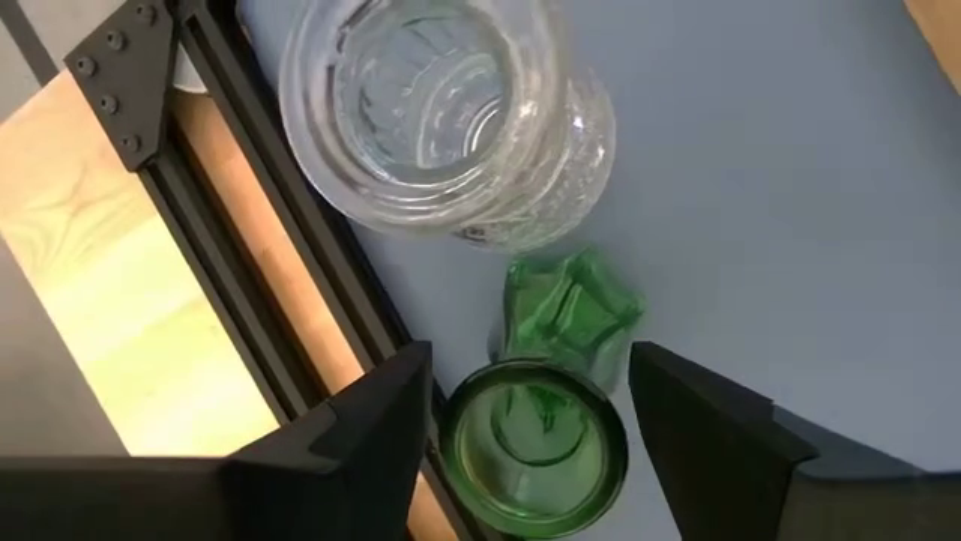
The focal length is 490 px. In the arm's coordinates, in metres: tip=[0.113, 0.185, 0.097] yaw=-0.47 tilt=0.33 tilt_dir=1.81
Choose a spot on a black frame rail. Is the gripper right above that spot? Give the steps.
Black frame rail: pixel (317, 223)
Going straight down, the gripper lands at: (529, 360)
Error right in the picture ~ -0.108 m
Error up in the picture ~ 0.032 m
Picture right, in the arm's axes = (cos(yaw), sin(yaw)) = (cos(-0.47), sin(-0.47)) = (0.892, -0.453)
Picture up, in the arm's axes = (-sin(yaw), cos(yaw)) = (0.453, 0.892)
Move = error right * picture right + error up * picture up = -0.108 * (0.892, -0.453) + 0.032 * (0.453, 0.892) = (-0.082, 0.077) m
New position = tip + move = (0.113, 0.185) + (-0.082, 0.077) = (0.031, 0.262) m
Length of the move = sqrt((-0.082)**2 + 0.077**2) = 0.112 m
Lined up (within 0.02 m)? 0.112 >= 0.02, so no
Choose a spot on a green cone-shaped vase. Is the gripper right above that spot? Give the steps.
Green cone-shaped vase: pixel (536, 442)
Going straight down, the gripper lands at: (529, 360)
Error right in the picture ~ 0.001 m
Error up in the picture ~ -0.018 m
Picture right, in the arm's axes = (cos(yaw), sin(yaw)) = (cos(-0.47), sin(-0.47)) = (0.892, -0.453)
Picture up, in the arm's axes = (-sin(yaw), cos(yaw)) = (0.453, 0.892)
Move = error right * picture right + error up * picture up = 0.001 * (0.892, -0.453) + (-0.018) * (0.453, 0.892) = (-0.007, -0.017) m
New position = tip + move = (0.113, 0.185) + (-0.007, -0.017) = (0.106, 0.168) m
Length of the move = sqrt((-0.007)**2 + (-0.017)**2) = 0.018 m
Lined up (within 0.02 m)? 0.018 < 0.02, so yes
